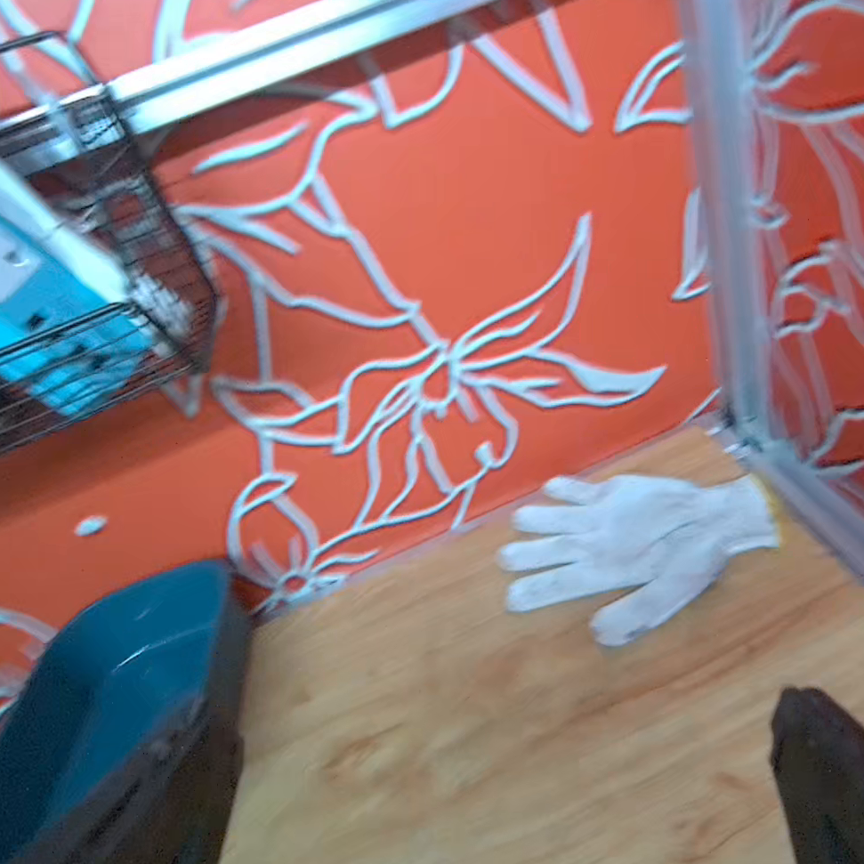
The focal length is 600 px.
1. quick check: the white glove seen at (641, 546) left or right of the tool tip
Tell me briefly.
Relative to my fingers, the white glove seen at (641, 546) is on my right.
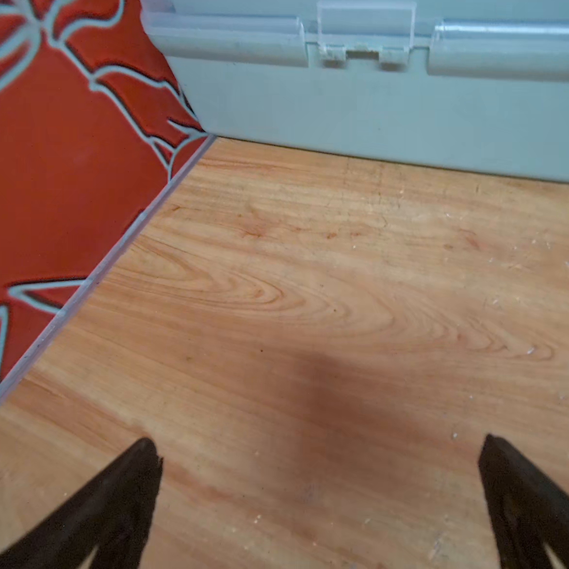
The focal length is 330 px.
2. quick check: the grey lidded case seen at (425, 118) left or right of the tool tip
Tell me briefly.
Relative to my fingers, the grey lidded case seen at (425, 118) is on my right.
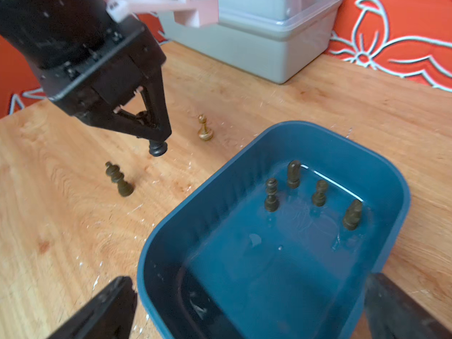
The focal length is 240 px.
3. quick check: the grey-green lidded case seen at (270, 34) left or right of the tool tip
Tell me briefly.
Relative to my fingers, the grey-green lidded case seen at (270, 34) is on my right.
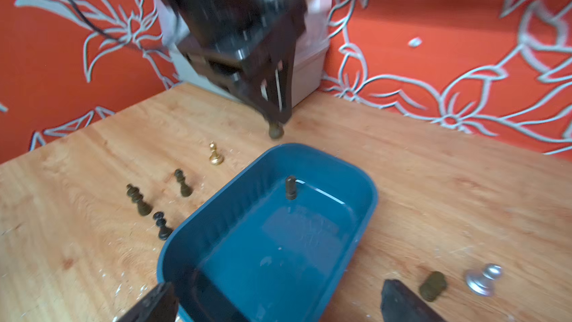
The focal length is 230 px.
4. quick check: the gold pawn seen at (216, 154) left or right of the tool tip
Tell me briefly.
Relative to my fingers, the gold pawn seen at (216, 154) is on my left.
